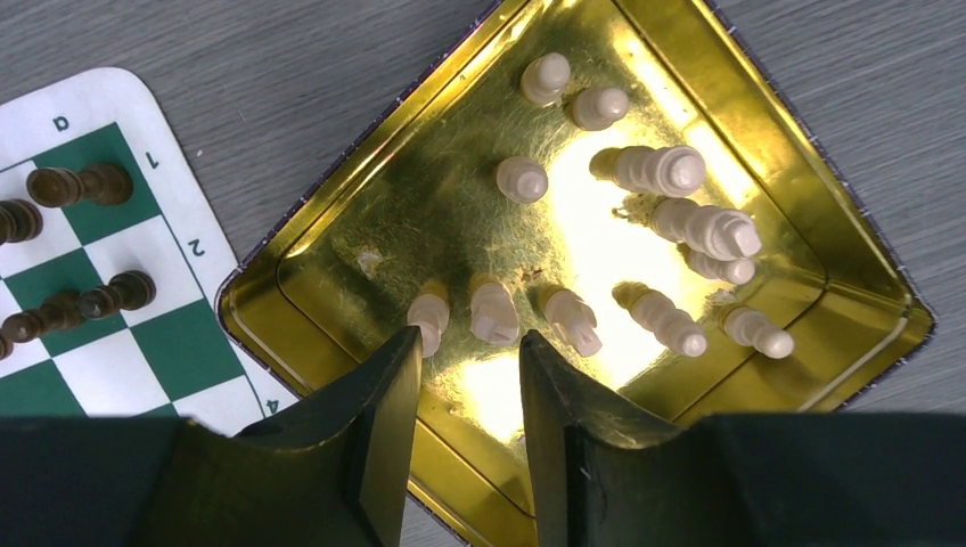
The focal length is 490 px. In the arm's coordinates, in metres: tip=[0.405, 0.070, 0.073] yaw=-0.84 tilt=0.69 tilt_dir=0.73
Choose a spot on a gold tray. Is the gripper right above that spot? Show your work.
Gold tray: pixel (407, 221)
Going straight down, the gripper lands at: (468, 318)
Offset right in the image: about -0.024 m
Offset up in the image: about 0.033 m
Image right, in the arm's axes = (cos(yaw), sin(yaw)) = (cos(-0.84), sin(-0.84)) = (0.667, -0.745)
Image up, in the arm's axes = (-sin(yaw), cos(yaw)) = (0.745, 0.667)
Move = offset right * image right + offset up * image up = -0.024 * (0.667, -0.745) + 0.033 * (0.745, 0.667) = (0.009, 0.040) m
New position = tip + move = (0.405, 0.070) + (0.009, 0.040) = (0.414, 0.110) m
Distance to move = sqrt(0.009^2 + 0.040^2) = 0.041 m
Lined up (within 0.02 m)? 0.041 >= 0.02, so no
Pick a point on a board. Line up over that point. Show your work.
Board: pixel (149, 361)
Going straight down, the gripper lands at: (468, 318)
Offset right in the image: about -0.137 m
Offset up in the image: about -0.027 m
Image right, in the arm's axes = (cos(yaw), sin(yaw)) = (cos(-0.84), sin(-0.84)) = (0.667, -0.745)
Image up, in the arm's axes = (-sin(yaw), cos(yaw)) = (0.745, 0.667)
Move = offset right * image right + offset up * image up = -0.137 * (0.667, -0.745) + (-0.027) * (0.745, 0.667) = (-0.111, 0.084) m
New position = tip + move = (0.405, 0.070) + (-0.111, 0.084) = (0.294, 0.154) m
Distance to move = sqrt((-0.111)^2 + 0.084^2) = 0.139 m
Lined up already (within 0.02 m)? 0.139 >= 0.02, so no
